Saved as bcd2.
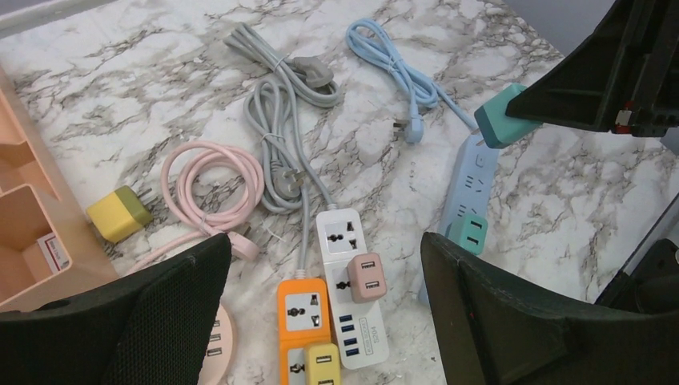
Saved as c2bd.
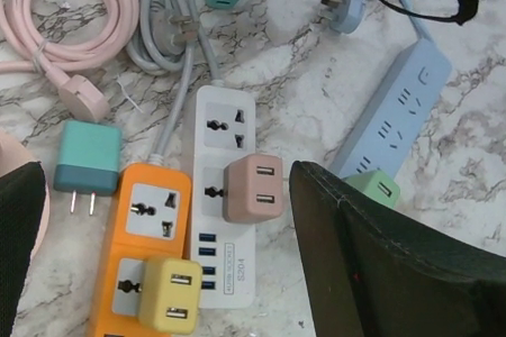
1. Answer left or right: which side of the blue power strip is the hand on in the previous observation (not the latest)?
Left
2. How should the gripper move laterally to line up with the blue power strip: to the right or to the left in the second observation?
Right
